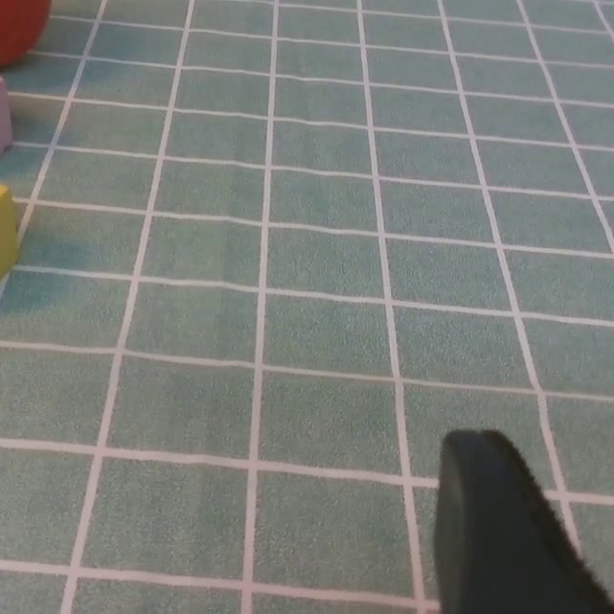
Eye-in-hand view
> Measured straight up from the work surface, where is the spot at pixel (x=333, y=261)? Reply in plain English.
Relative to the work surface, the height of the spot at pixel (x=333, y=261) is 0.0 centimetres.
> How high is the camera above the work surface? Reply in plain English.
The camera is 22.3 centimetres above the work surface.
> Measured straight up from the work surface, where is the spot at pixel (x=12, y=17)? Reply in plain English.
Relative to the work surface, the height of the spot at pixel (x=12, y=17) is 3.4 centimetres.
